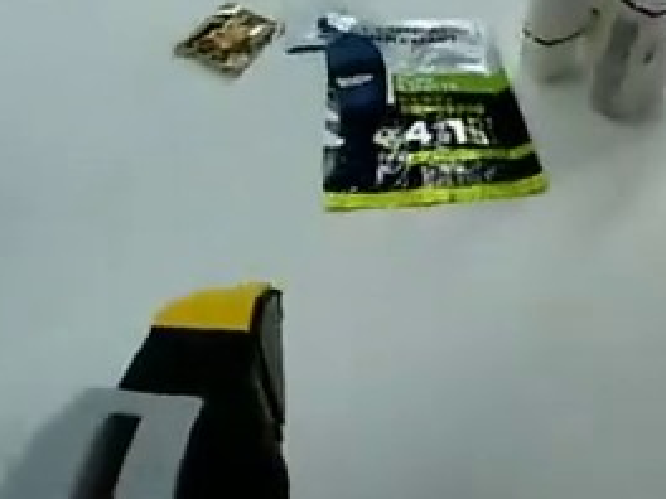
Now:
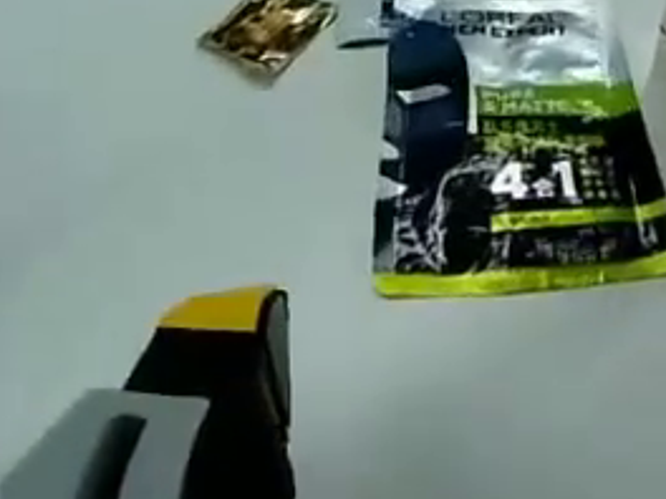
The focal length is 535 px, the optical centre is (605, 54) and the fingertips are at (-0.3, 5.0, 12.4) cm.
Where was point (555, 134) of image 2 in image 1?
[450, 104]
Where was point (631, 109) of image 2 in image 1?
[504, 88]
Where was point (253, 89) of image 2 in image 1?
[221, 83]
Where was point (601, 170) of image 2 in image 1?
[484, 125]
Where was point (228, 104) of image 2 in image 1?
[197, 97]
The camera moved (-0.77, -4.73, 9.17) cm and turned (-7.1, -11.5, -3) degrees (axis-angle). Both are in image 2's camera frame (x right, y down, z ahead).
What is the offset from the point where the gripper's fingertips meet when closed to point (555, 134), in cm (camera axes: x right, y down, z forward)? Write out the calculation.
Match in image 1: (450, 104)
Lens distortion: small
Without the rotation = (450, 104) rotated by (7.1, 11.5, 3) degrees = (561, 32)
Disparity in y = 32 - 134 = -102 px
Pixels from centre = 32 - 54 = -22 px
Depth = (focal length * move down - pixels from centre * move ahead) / disparity = (535 * (-4.73) - (-22) * 9.17) / (-102) = (-2530.55 - (-201.74)) / (-102) = -2328.81 / (-102) = 22.8 cm
Right of the camera = (x - centre x) * depth / focal length = (555 - 605) * 22.8 / 535 = -2.1 cm
Down from the camera = (y - centre y) * depth / focal length = (134 - 54) * 22.8 / 535 = 3.4 cm
Offset = (right, down, depth) - fingertips = (-2.1, 3.4, 22.8) - (-0.3, 5.0, 12.4) = (-1.8, -1.6, 10.4) cm
Between the fingers? no
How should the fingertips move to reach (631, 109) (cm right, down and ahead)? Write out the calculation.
Match in image 1: (504, 88)
Lens distortion: small
Without the rotation = (504, 88) rotated by (7.1, 11.5, 3) degrees = (613, 19)
Disparity in y = 19 - 109 = -90 px
Pixels from centre = 19 - 54 = -35 px
Depth = (focal length * move down - pixels from centre * move ahead) / disparity = (535 * (-4.73) - (-35) * 9.17) / (-90) = (-2530.55 - (-320.95)) / (-90) = -2209.6 / (-90) = 24.6 cm
Right of the camera = (x - centre x) * depth / focal length = (631 - 605) * 24.6 / 535 = 1.2 cm
Down from the camera = (y - centre y) * depth / focal length = (109 - 54) * 24.6 / 535 = 2.5 cm
Offset = (right, down, depth) - fingertips = (1.2, 2.5, 24.6) - (-0.3, 5.0, 12.4) = (1.5, -2.5, 12.2) cm
Between the fingers? no
